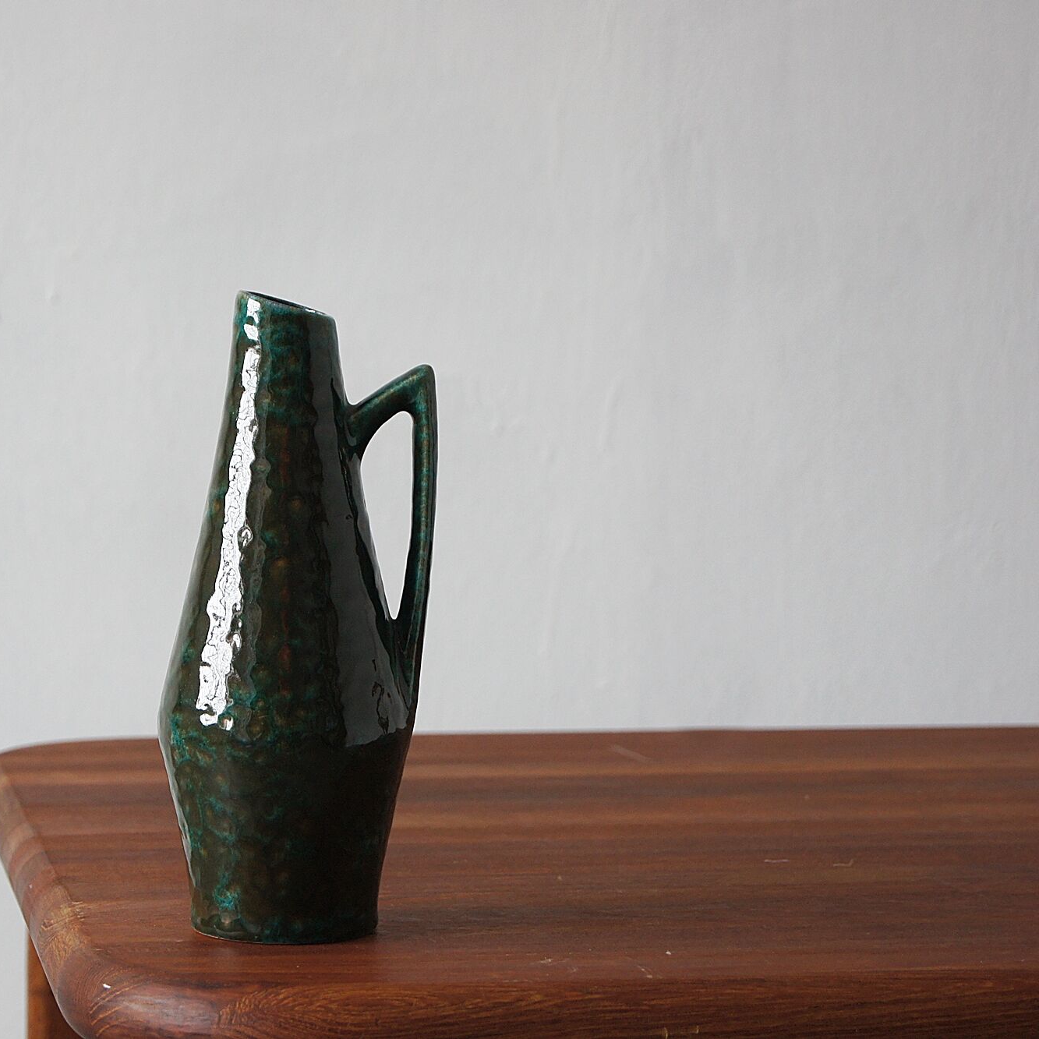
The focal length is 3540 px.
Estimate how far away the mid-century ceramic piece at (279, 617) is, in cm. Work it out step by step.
Edge pixels: (330, 317), (217, 937)
Physical size ≈ 21.8 cm
Apparent size = √((330 − 217)² + (937 − 317)²) = 630 px
Distance from the camera = focal length × physical size / apparent size = 3540 × 21.8 / 630 = 122.5 cm
